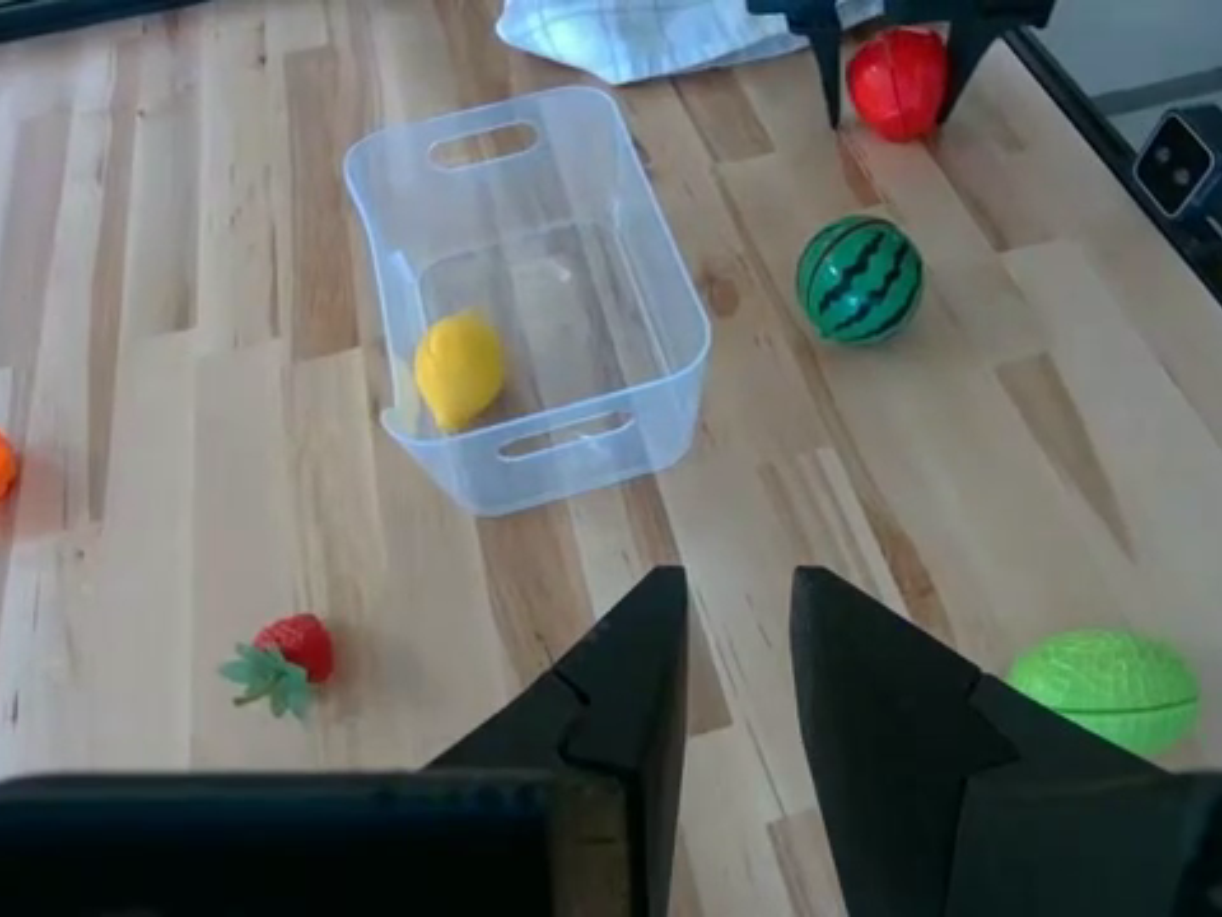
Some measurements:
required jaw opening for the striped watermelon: 59mm.
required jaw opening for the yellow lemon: 44mm.
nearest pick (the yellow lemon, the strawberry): The strawberry.
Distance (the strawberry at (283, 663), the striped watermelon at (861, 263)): 310mm.
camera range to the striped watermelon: 395mm.
